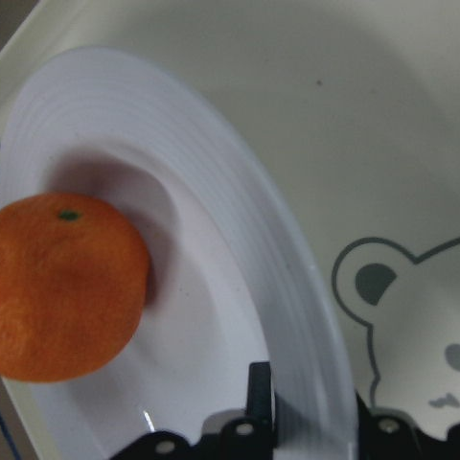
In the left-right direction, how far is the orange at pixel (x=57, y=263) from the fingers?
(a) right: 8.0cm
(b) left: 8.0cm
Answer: (b)
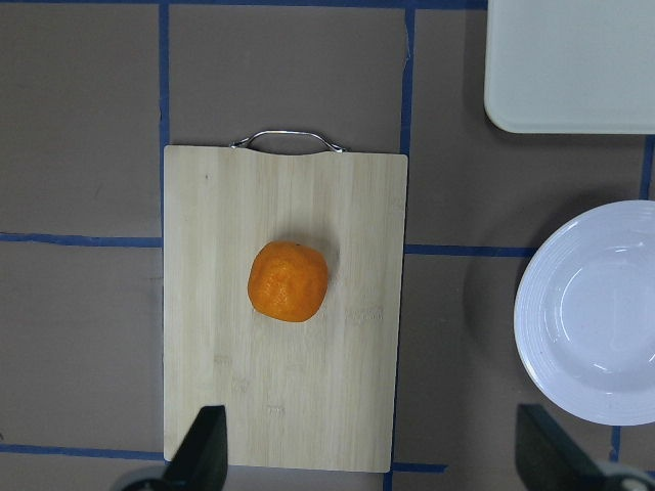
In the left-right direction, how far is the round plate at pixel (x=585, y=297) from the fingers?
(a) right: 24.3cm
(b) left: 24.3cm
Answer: (a)
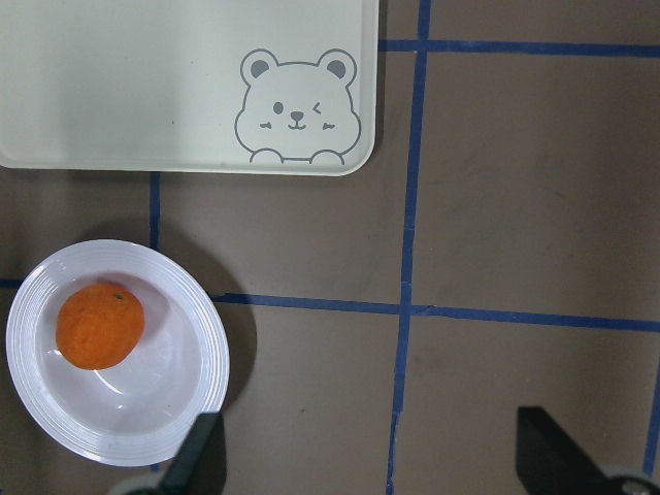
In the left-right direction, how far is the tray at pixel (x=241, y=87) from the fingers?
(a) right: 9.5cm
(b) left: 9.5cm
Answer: (b)
